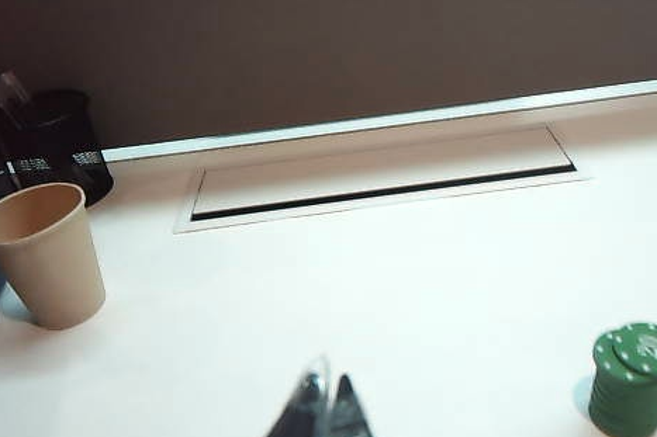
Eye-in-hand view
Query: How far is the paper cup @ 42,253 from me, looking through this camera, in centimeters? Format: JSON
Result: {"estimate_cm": 45}
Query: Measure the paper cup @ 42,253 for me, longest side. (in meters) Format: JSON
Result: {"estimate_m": 0.11}
